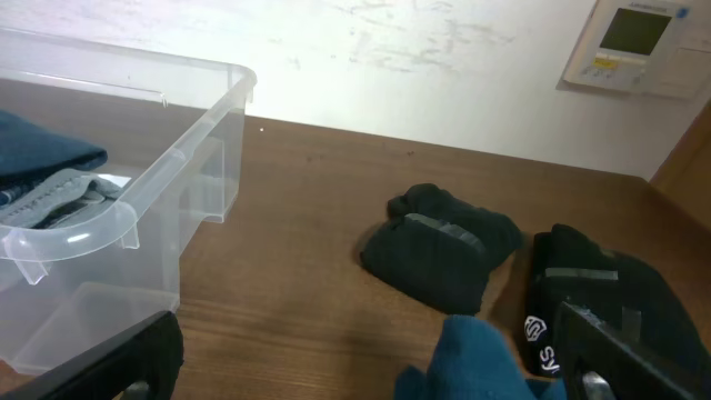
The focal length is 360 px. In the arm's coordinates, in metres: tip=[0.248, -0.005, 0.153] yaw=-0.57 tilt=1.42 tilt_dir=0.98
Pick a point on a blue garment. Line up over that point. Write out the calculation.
Blue garment: at (478, 361)
Where the gripper would land: below the picture
Gap right in the picture ≈ 0.065 m
Gap up in the picture ≈ 0.033 m
Picture right, in the arm's axes = (cos(yaw), sin(yaw)) = (cos(-0.57), sin(-0.57)) = (0.842, -0.540)
Picture up, in the arm's axes = (-sin(yaw), cos(yaw)) = (0.540, 0.842)
Move = gap right · picture right + gap up · picture up = 0.065 · (0.842, -0.540) + 0.033 · (0.540, 0.842) = (0.073, -0.007) m
Goal = tip + move = (0.248, -0.005) + (0.073, -0.007) = (0.321, -0.012) m
Distance to move = √(0.073² + (-0.007)²) = 0.073 m
Lined up to begin with (within 0.02 m)? 0.073 ≥ 0.02, so no
